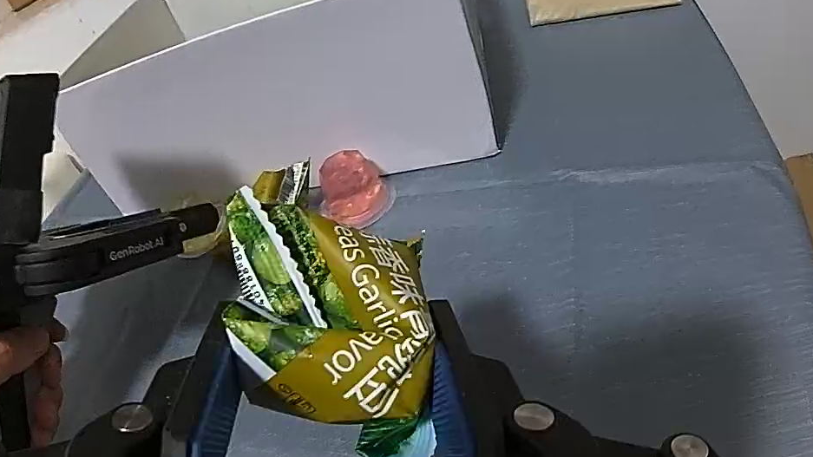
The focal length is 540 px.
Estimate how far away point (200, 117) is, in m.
0.32
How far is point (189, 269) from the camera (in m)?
0.33
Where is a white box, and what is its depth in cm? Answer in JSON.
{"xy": [316, 50], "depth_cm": 27.4}
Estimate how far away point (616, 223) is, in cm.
23.5
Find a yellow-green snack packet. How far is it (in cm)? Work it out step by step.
Location: (330, 324)
Endpoints: (228, 332), (432, 332)
Apparent span = 432 - 228 = 204 px
True span ≈ 3.9 cm
Depth = focal length × true span / apparent span = 540 × 3.9 / 204 = 10.3 cm
